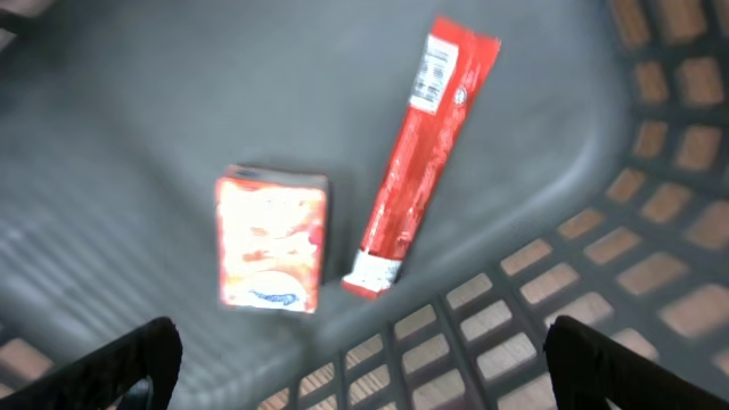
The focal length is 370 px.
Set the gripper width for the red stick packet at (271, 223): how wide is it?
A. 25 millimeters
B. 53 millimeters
B
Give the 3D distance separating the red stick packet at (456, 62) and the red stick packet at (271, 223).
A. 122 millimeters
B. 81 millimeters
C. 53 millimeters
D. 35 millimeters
A
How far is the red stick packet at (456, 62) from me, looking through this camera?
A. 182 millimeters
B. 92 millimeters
A
